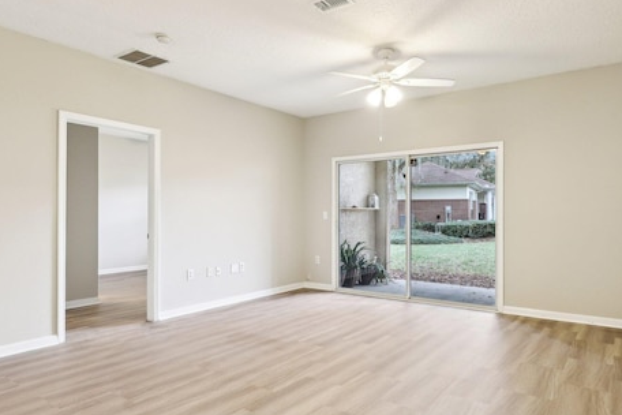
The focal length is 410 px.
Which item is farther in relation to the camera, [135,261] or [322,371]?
[135,261]

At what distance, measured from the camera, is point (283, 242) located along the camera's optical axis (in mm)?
6521

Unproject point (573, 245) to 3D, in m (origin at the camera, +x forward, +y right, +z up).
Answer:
(4.40, 2.94, -0.42)

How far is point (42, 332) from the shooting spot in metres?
4.01

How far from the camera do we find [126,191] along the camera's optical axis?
9294 millimetres

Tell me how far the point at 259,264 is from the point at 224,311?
107 centimetres

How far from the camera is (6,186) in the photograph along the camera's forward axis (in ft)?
12.4

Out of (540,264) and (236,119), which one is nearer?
(540,264)

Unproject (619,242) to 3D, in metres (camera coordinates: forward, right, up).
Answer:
(4.12, 3.27, -0.37)

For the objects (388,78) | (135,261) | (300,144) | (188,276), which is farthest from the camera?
(135,261)

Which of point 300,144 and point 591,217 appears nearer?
point 591,217

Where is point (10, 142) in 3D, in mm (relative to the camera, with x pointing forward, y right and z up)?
(3819, -2606, 564)

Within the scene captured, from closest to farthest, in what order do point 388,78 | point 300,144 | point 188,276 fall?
point 388,78
point 188,276
point 300,144

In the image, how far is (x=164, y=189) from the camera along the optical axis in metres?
4.97

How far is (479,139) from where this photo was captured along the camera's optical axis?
508cm

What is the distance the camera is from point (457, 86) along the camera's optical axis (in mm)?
5103

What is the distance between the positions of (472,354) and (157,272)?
11.4 feet

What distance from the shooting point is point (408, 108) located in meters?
5.70

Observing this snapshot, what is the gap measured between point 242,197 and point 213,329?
2051 millimetres

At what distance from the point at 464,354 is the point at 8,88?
4.58 metres

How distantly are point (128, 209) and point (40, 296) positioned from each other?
558 centimetres

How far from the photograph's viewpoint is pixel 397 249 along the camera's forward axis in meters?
5.96

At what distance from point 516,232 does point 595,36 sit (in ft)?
7.36
